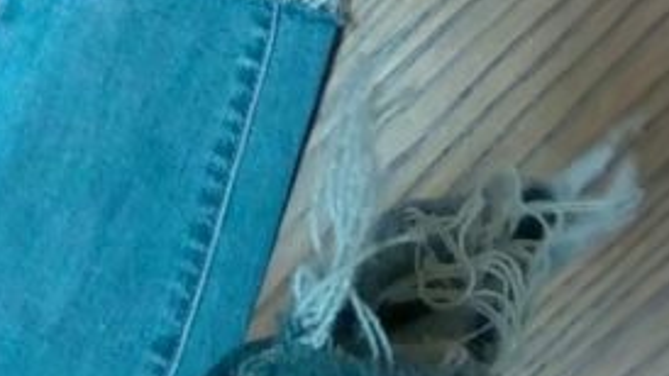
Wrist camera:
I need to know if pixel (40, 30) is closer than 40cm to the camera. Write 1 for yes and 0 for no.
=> 1
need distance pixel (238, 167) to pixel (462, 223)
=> 8cm
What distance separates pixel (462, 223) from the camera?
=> 27cm
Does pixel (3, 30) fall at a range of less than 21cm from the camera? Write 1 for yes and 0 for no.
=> 0
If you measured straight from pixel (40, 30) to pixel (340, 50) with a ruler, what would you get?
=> 12cm
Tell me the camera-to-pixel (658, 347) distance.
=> 26cm
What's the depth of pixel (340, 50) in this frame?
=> 27cm
